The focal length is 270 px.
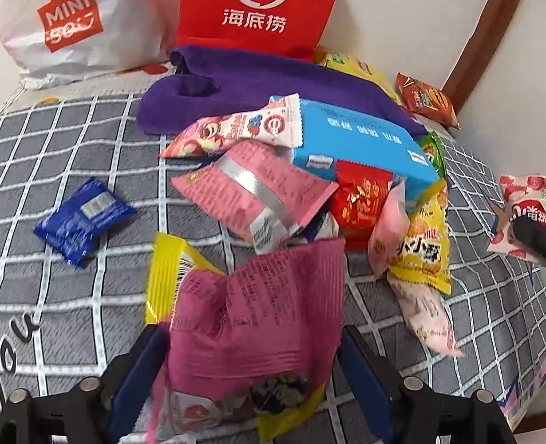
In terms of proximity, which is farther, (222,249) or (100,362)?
(222,249)

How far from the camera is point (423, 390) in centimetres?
6.1

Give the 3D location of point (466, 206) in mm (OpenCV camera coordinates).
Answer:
(272, -32, 313)

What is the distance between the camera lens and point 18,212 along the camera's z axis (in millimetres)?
146

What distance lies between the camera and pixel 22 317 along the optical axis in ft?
0.34

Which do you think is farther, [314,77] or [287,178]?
[314,77]

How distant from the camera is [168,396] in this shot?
0.285 ft

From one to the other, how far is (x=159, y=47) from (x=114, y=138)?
239mm

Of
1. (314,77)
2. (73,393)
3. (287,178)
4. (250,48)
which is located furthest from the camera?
(314,77)

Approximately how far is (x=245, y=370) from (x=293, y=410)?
1.59 inches

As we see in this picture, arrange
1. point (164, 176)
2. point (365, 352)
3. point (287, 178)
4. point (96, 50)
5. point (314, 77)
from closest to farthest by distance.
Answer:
point (365, 352) → point (287, 178) → point (164, 176) → point (96, 50) → point (314, 77)

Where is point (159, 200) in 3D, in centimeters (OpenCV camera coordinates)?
(-8.2, -1.7, 18.7)

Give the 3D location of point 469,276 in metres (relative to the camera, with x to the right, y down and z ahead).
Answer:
(0.205, 0.048, 0.226)

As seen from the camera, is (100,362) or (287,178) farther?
(287,178)

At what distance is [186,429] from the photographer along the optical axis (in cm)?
9.3

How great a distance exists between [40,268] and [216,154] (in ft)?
0.51

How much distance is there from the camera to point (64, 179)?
0.572ft

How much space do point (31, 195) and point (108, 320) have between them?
5.44 inches

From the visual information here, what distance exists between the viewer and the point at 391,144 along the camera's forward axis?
0.714 ft

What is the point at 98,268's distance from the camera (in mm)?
142

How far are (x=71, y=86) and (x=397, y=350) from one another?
49.2 cm

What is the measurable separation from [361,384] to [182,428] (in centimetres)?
8.1

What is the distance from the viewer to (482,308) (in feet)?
0.68
